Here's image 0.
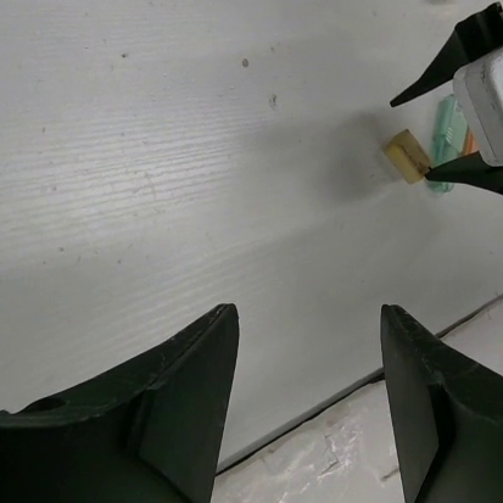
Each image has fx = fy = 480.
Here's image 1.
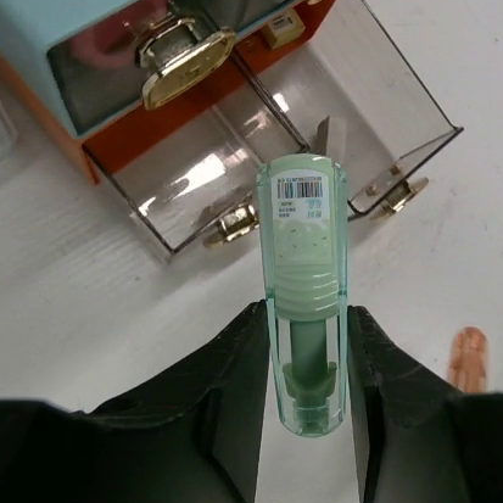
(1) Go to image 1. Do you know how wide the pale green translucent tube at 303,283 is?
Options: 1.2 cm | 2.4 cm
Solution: 2.4 cm
